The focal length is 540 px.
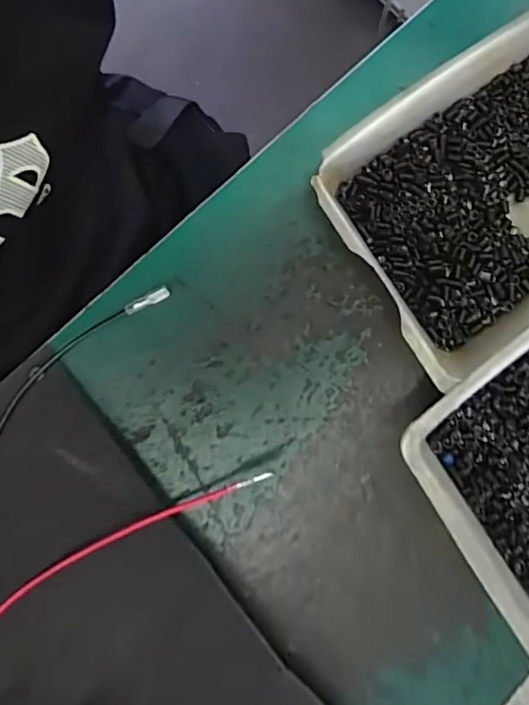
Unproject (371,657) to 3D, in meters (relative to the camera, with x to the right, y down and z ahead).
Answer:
(0.060, 0.144, 0.339)

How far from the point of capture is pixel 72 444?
13.57 inches

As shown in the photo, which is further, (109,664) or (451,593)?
(109,664)

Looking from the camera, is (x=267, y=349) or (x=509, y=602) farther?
(x=267, y=349)

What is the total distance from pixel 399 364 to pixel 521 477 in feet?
0.27

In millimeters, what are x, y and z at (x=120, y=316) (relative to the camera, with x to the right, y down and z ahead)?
(-81, -28, 338)

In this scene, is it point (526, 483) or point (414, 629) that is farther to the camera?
point (414, 629)

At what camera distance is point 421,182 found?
11.35 inches

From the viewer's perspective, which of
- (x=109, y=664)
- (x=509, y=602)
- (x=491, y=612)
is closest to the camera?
(x=509, y=602)

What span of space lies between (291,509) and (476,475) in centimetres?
10.1

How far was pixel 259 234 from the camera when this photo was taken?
32.7cm

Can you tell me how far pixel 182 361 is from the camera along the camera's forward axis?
337 mm

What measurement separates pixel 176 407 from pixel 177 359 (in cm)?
2.5

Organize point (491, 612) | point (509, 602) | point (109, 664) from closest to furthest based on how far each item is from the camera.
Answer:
point (509, 602)
point (491, 612)
point (109, 664)

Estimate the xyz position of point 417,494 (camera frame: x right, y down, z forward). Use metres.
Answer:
(0.087, 0.069, 0.327)

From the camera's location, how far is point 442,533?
0.33 metres

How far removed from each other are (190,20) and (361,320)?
101.8cm

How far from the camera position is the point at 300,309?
32.6cm

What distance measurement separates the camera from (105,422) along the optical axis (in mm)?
345

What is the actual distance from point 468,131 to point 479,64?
40 mm

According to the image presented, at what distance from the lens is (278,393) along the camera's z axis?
0.33 metres

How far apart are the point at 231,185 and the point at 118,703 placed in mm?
267

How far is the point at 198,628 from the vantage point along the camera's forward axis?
37.0cm
